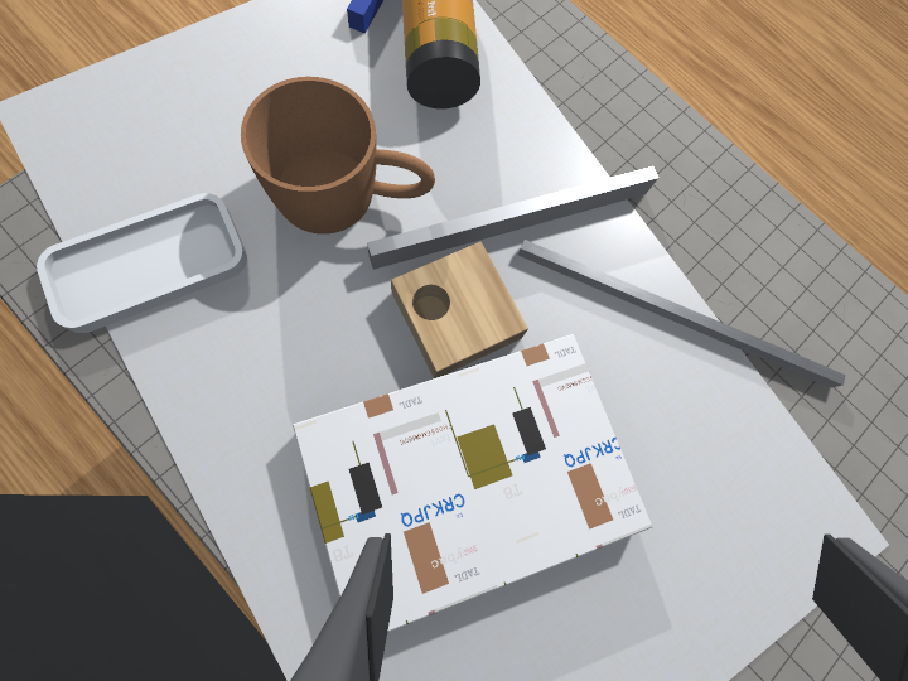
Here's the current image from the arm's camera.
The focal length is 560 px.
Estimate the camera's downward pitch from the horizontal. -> 74 deg
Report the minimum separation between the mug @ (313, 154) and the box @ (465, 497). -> 5 in
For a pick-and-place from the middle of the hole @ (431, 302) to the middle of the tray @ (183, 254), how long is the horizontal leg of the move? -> 8 in
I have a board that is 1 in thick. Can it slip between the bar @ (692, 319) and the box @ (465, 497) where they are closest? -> Yes
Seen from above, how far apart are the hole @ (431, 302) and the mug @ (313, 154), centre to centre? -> 5 in
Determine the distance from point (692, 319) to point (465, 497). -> 8 in
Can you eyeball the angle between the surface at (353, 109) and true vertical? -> 2 deg
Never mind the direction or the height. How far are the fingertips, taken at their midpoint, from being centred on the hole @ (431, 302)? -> 6 in
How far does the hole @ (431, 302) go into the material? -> 1 in
